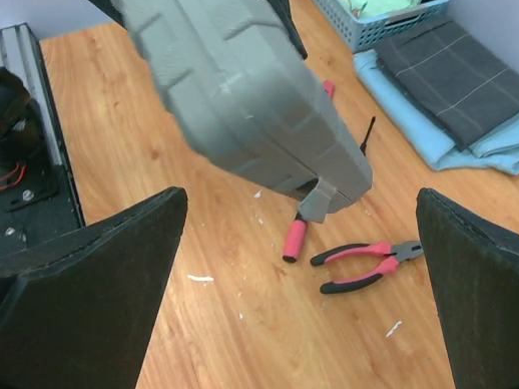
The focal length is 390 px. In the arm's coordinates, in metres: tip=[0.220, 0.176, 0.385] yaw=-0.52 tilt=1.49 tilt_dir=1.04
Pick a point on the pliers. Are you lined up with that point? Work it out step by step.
Pliers: pixel (403, 252)
Spot straight below the gripper: (283, 349)
Error right in the picture ≈ 0.151 m
Error up in the picture ≈ 0.115 m
Picture right, in the arm's axes = (cos(yaw), sin(yaw)) = (cos(-0.52), sin(-0.52)) = (0.868, -0.497)
Picture up, in the arm's axes = (-sin(yaw), cos(yaw)) = (0.497, 0.868)
Move = error right × picture right + error up × picture up = 0.151 × (0.868, -0.497) + 0.115 × (0.497, 0.868) = (0.188, 0.025) m
Target = tip + move = (0.220, 0.176) + (0.188, 0.025) = (0.408, 0.201) m
Length of the move = √(0.188² + 0.025²) = 0.190 m
Lined up (within 0.02 m)? 0.190 ≥ 0.02, so no
